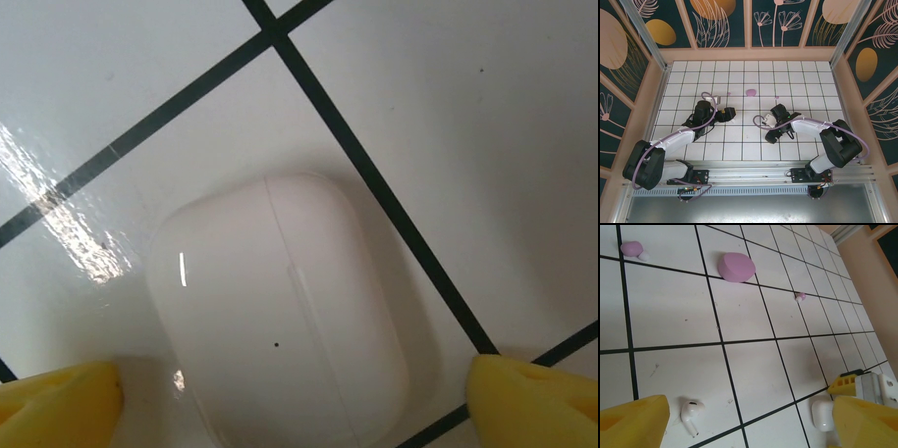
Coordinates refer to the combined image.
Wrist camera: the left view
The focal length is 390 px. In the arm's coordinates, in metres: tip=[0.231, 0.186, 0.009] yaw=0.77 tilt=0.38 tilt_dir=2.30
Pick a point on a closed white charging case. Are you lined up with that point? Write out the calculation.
Closed white charging case: pixel (279, 314)
Where the gripper would land: (291, 378)
Gap right in the picture ≈ -0.003 m
Gap up in the picture ≈ 0.021 m
Picture right, in the arm's axes = (cos(yaw), sin(yaw)) = (cos(0.77), sin(0.77)) = (0.718, 0.696)
Picture up, in the arm's axes = (-sin(yaw), cos(yaw)) = (-0.696, 0.718)
Move = gap right · picture right + gap up · picture up = -0.003 · (0.718, 0.696) + 0.021 · (-0.696, 0.718) = (-0.017, 0.013) m
Target = tip + move = (0.231, 0.186) + (-0.017, 0.013) = (0.214, 0.199) m
Distance to move = √((-0.017)² + 0.013²) = 0.021 m
Lined up (within 0.02 m)? 0.021 ≥ 0.02, so no
